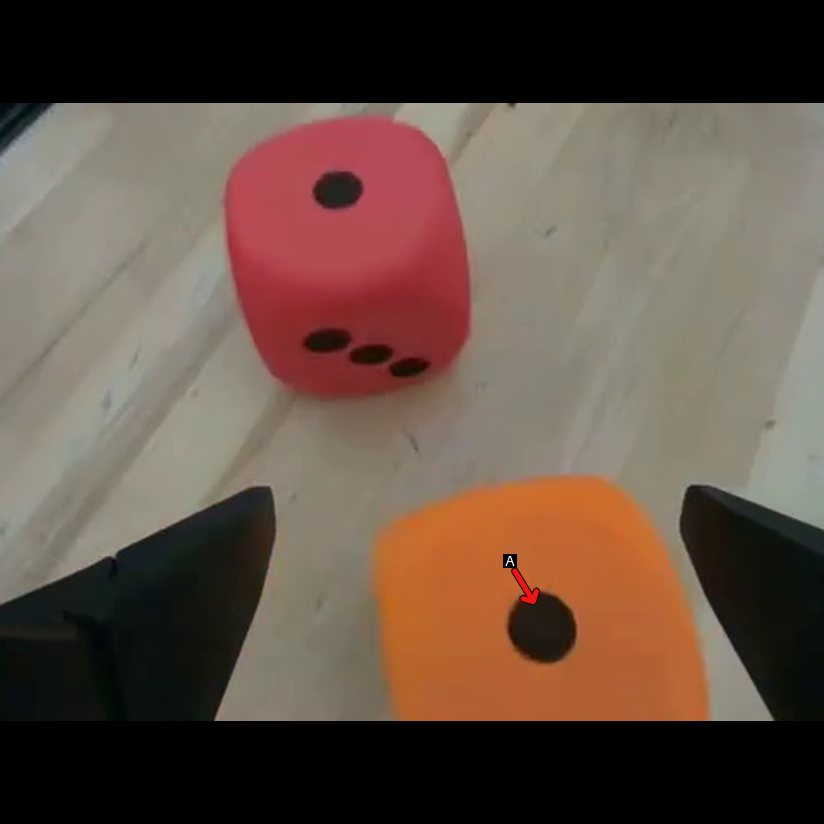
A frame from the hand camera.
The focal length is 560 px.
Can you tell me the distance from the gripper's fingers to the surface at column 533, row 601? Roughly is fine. Roughly 4 cm.
